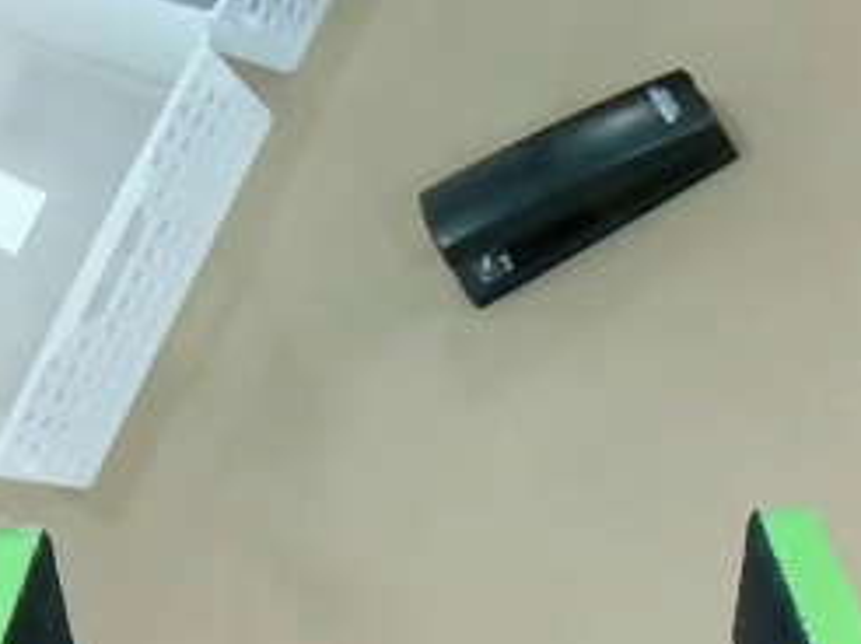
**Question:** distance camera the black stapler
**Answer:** 45.6 centimetres

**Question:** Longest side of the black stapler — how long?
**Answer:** 11.1 centimetres

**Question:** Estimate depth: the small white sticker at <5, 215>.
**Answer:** 64.6 centimetres

